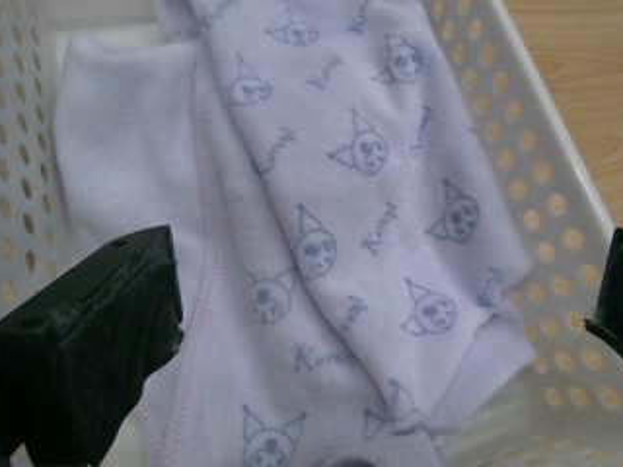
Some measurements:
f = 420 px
What is the direct line distance between the cloth at column 341, row 205 and the basket at column 553, row 195, in cm?
8.7 centimetres.
Please report the distance between the lens and the basket at column 553, row 195. Measure in cm.
16.4 centimetres.
Camera distance of point column 261, row 34, in cm?
20.5 centimetres.
Which lies at a shorter distance from the camera: point column 279, row 327 or point column 174, row 166?
Point column 279, row 327.
How far from the camera would you say the cloth at column 341, row 205 is, in cm?
17.7 centimetres.
In this photo, does point column 213, row 143 lie less than 8 centimetres from the point the shot was taken from?
No.
Looking at this photo, what's the depth of point column 308, row 49, in cm?
20.7 centimetres.
depth of point column 219, row 98 relative to point column 476, row 370, how much more
Measure in cm.
3.3 centimetres.
